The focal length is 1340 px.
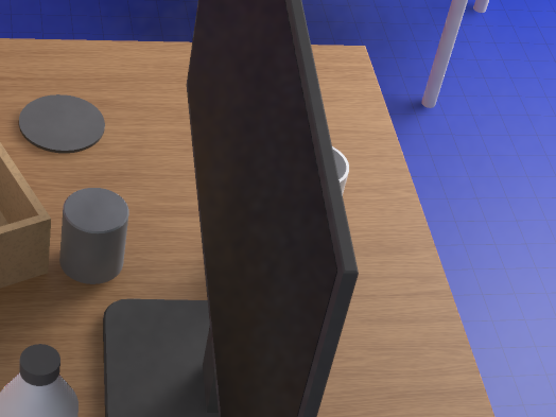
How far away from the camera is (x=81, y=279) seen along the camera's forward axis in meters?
1.303

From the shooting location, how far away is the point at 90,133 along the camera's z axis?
1461 mm

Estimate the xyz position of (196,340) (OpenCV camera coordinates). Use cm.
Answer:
(-7.7, 12.4, 126.6)

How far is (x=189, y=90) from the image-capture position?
1334 millimetres

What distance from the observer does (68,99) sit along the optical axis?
1.496 m

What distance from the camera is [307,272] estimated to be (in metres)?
0.761

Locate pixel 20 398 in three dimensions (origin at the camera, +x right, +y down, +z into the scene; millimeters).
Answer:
(-194, 143, 1009)

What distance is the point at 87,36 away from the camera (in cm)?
263.8

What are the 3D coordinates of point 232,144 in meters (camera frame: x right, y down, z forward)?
(-0.035, -0.050, 1.046)

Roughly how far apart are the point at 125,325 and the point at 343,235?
603 millimetres

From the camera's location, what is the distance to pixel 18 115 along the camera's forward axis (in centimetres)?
147.0

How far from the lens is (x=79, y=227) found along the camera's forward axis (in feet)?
4.132

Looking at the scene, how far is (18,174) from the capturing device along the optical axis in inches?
50.98
